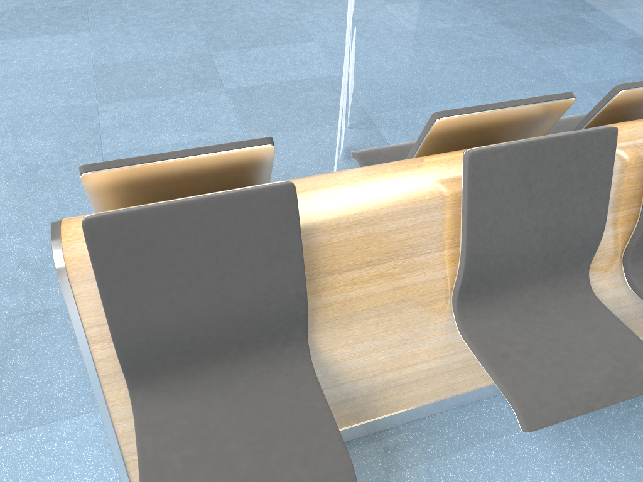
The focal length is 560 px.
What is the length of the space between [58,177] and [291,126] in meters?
1.23

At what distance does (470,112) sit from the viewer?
162 centimetres

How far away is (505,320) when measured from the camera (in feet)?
5.64

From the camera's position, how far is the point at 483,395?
1.94m

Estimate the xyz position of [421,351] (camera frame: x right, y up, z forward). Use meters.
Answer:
(0.32, -0.35, 1.77)

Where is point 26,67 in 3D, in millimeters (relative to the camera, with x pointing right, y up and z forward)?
(-1831, 1078, 3458)

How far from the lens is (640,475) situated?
70.2 inches

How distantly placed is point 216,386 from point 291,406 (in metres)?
0.21

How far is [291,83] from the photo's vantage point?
3.47 metres

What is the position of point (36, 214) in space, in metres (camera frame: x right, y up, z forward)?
(-1.29, 0.12, 2.52)

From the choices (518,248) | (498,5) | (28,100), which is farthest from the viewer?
(498,5)

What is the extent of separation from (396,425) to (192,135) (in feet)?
6.26

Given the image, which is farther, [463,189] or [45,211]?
[45,211]

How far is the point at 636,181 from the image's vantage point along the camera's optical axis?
1.78 metres

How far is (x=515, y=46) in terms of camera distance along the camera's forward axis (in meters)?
4.00

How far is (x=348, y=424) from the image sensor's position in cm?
179

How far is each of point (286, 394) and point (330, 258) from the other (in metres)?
0.38

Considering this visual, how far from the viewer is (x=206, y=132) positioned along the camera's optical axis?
9.98 ft

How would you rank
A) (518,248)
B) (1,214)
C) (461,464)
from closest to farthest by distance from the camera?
(518,248) < (461,464) < (1,214)

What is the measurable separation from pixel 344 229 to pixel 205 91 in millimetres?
2180

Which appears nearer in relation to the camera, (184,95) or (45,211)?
(45,211)

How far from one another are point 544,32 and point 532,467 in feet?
11.3

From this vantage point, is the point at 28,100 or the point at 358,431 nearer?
the point at 358,431
